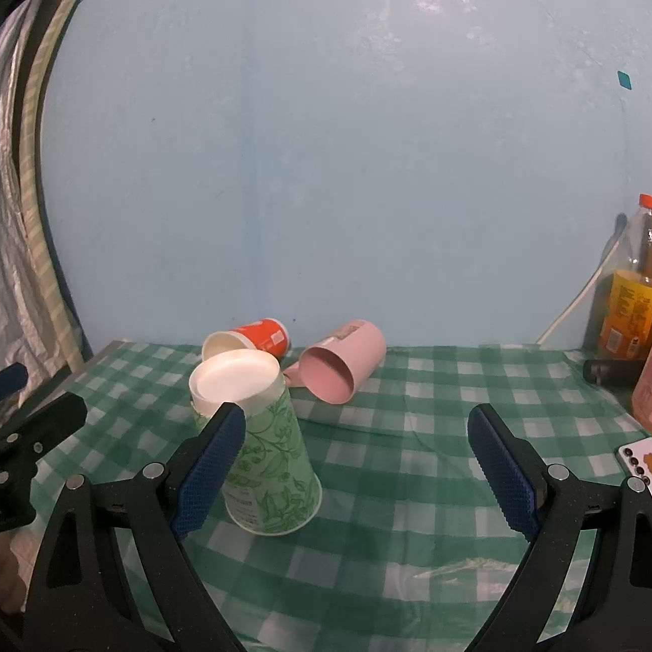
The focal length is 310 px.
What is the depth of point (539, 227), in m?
0.364
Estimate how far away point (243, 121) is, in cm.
34.0
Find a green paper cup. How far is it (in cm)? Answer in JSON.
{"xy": [270, 490], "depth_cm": 18.3}
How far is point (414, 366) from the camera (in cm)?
43.2
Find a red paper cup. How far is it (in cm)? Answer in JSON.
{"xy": [268, 336], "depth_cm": 38.2}
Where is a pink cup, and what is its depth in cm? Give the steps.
Location: (357, 338)
Opposite edges: (311, 391), (374, 325)
Apparent span = sqrt((374 - 311)^2 + (391 - 325)^2) = 91 px
True span ≈ 11.2 cm
Distance from the camera = focal length * true span / apparent span = 310 * 11.2 / 91 = 38.2 cm
